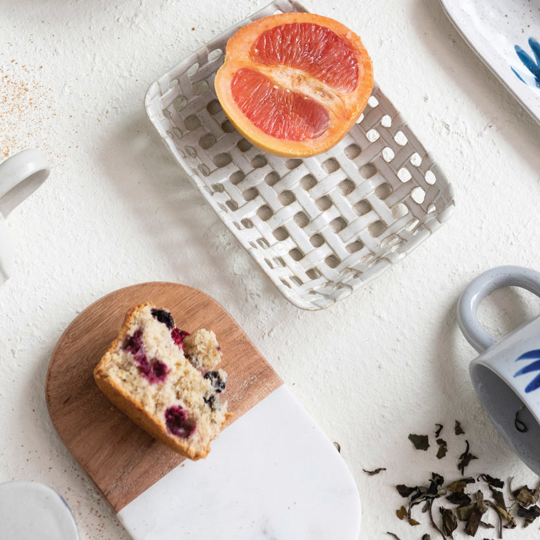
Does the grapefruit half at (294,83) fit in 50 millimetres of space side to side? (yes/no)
No
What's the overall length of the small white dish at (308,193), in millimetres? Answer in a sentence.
I'd put the small white dish at (308,193) at 202 millimetres.
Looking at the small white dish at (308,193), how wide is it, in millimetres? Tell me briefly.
141 millimetres
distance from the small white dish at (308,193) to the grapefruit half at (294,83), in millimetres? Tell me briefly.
Around 75 millimetres.
